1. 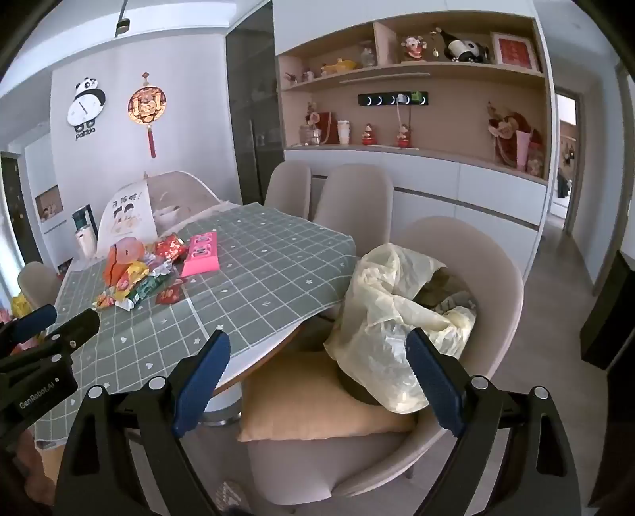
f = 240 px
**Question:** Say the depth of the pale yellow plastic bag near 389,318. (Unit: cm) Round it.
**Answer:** 31

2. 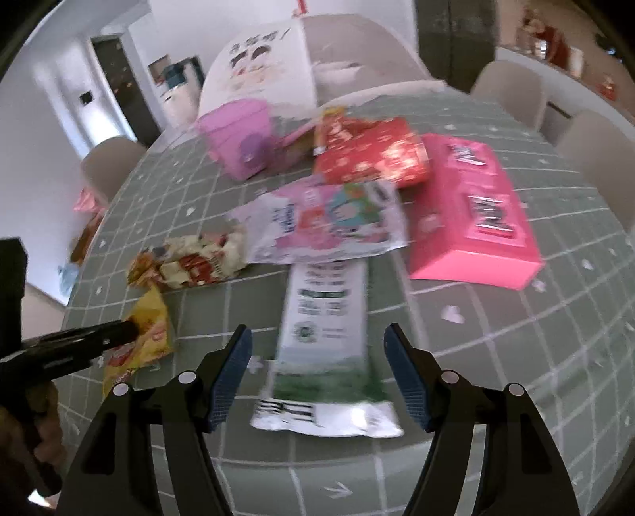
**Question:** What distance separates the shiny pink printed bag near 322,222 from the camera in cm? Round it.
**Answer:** 16

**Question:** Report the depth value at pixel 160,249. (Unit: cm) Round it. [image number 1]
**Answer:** 55

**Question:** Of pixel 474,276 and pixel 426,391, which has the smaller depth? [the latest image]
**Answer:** pixel 426,391

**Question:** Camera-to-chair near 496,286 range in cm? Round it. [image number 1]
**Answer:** 33

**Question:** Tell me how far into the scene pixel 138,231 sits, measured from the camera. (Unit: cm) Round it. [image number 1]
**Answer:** 76

